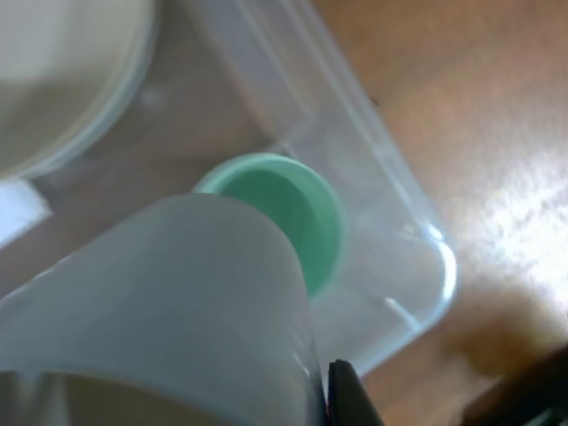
| the spot at pixel [552, 22] observed depth | 317 mm. |
| depth to the spot at pixel [332, 17] | 298 mm. |
| the spot at pixel [542, 412] depth (from camera) | 332 mm. |
| depth reading for the spot at pixel [495, 214] | 330 mm. |
| camera depth of the spot at pixel [538, 111] | 324 mm. |
| camera range to the spot at pixel [63, 244] | 295 mm. |
| distance camera to the spot at pixel [217, 85] | 295 mm. |
